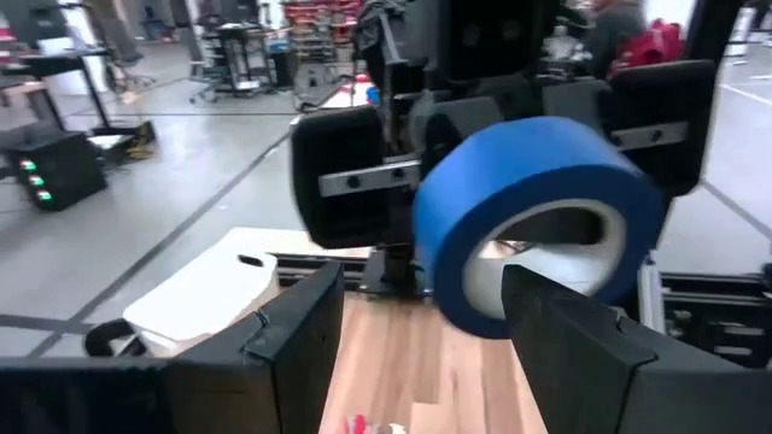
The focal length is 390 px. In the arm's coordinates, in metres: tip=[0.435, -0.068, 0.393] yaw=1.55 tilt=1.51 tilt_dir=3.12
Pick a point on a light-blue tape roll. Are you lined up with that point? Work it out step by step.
Light-blue tape roll: pixel (534, 166)
Spot straight below the gripper: (424, 288)
Offset right in the picture ≈ 0.023 m
Offset up in the picture ≈ -0.008 m (measured in the arm's xy plane; from this camera angle, the point appears above the landing spot)
Picture right, in the arm's axes = (cos(yaw), sin(yaw)) = (cos(1.55), sin(1.55)) = (0.021, 1.000)
Picture up, in the arm's axes = (-sin(yaw), cos(yaw)) = (-1.000, 0.021)
Move = offset right * picture right + offset up * picture up = 0.023 * (0.021, 1.000) + (-0.008) * (-1.000, 0.021) = (0.008, 0.023) m
Goal = tip + move = (0.435, -0.068) + (0.008, 0.023) = (0.443, -0.045) m
Length of the move = sqrt(0.008^2 + 0.023^2) = 0.024 m
Lined up (within 0.02 m)? 0.024 >= 0.02, so no
